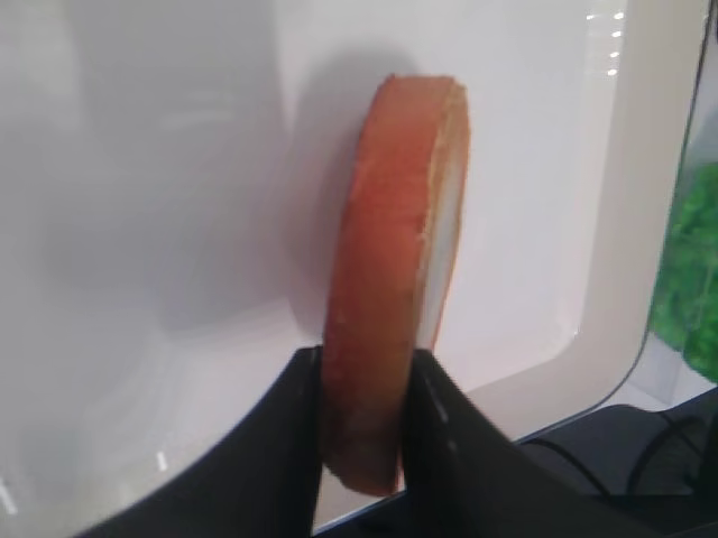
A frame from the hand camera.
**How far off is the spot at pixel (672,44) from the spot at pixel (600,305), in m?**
Best guess: 0.10 metres.

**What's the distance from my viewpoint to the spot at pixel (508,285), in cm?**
Looks like 21 centimetres.

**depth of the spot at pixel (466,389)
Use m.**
That's 0.22 metres.

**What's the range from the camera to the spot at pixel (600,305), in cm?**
It's roughly 23 centimetres from the lens.

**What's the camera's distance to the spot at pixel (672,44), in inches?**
Roughly 7 inches from the viewpoint.

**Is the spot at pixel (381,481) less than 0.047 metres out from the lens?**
no

